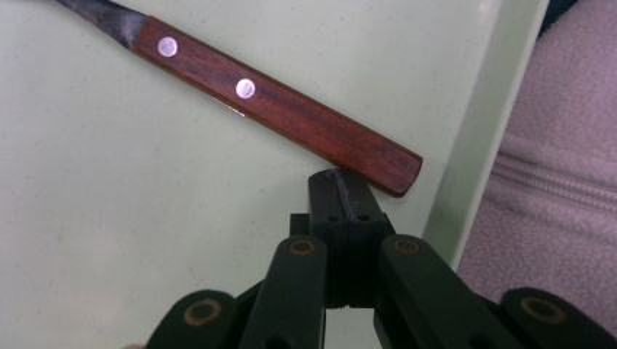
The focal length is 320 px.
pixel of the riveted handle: <291, 115>
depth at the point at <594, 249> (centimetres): 11
